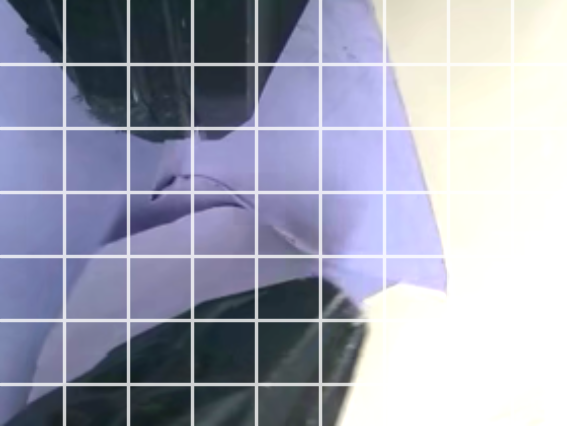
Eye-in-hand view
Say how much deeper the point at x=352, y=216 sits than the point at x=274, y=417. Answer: Close to 0.032 metres.
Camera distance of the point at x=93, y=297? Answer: Its depth is about 0.106 metres.
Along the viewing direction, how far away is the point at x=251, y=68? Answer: About 0.069 metres.
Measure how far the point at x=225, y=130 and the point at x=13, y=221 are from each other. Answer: They're about 0.041 metres apart.
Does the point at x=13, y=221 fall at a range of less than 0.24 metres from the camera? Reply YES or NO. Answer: YES
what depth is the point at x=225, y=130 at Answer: Its depth is about 0.087 metres.
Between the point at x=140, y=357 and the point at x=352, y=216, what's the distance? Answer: roughly 0.042 metres
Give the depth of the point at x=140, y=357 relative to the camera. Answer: It's 0.087 metres away.
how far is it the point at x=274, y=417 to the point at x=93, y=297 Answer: ~0.044 metres
